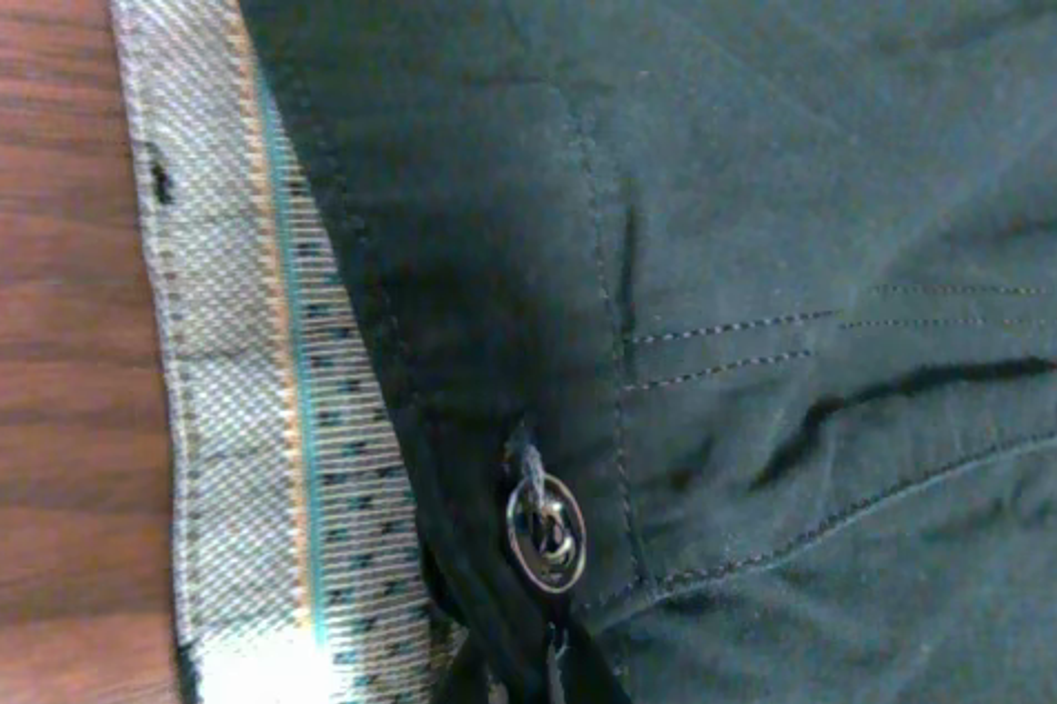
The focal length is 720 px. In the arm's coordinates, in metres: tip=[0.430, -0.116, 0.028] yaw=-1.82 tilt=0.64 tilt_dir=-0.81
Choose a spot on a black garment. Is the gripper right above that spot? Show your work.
Black garment: at (807, 243)
Going straight down, the gripper lands at: (470, 616)
Offset right in the picture ≈ 0.073 m
Offset up in the picture ≈ 0.071 m
Picture right, in the arm's axes = (cos(yaw), sin(yaw)) = (cos(-1.82), sin(-1.82)) = (-0.247, -0.969)
Picture up, in the arm's axes = (-sin(yaw), cos(yaw)) = (0.969, -0.247)
Move = offset right * picture right + offset up * picture up = 0.073 * (-0.247, -0.969) + 0.071 * (0.969, -0.247) = (0.051, -0.088) m
Target = tip + move = (0.430, -0.116) + (0.051, -0.088) = (0.481, -0.204) m
Length of the move = sqrt(0.051^2 + (-0.088)^2) = 0.102 m
Lined up (within 0.02 m)? 0.102 >= 0.02, so no
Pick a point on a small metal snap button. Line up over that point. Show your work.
Small metal snap button: at (540, 518)
Going straight down, the gripper lands at: (470, 616)
Offset right in the picture ≈ 0.013 m
Offset up in the picture ≈ 0.016 m
Picture right, in the arm's axes = (cos(yaw), sin(yaw)) = (cos(-1.82), sin(-1.82)) = (-0.247, -0.969)
Picture up, in the arm's axes = (-sin(yaw), cos(yaw)) = (0.969, -0.247)
Move = offset right * picture right + offset up * picture up = 0.013 * (-0.247, -0.969) + 0.016 * (0.969, -0.247) = (0.012, -0.017) m
Target = tip + move = (0.430, -0.116) + (0.012, -0.017) = (0.442, -0.133) m
Length of the move = sqrt(0.012^2 + (-0.017)^2) = 0.021 m
Lined up before moving (within 0.02 m)? 0.021 >= 0.02, so no
